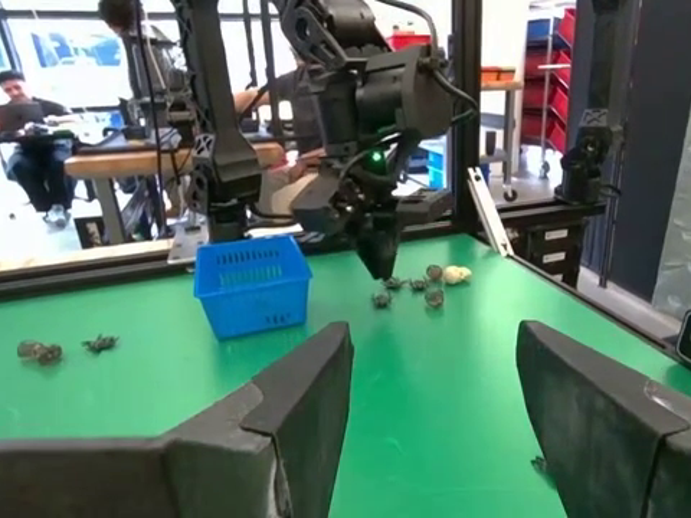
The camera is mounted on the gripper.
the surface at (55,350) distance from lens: 48.0cm
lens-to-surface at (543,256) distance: 75.0cm
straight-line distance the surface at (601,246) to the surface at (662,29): 88.7cm
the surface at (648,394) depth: 6.5cm
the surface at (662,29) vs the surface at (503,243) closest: the surface at (503,243)
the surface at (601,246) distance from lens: 199.6cm
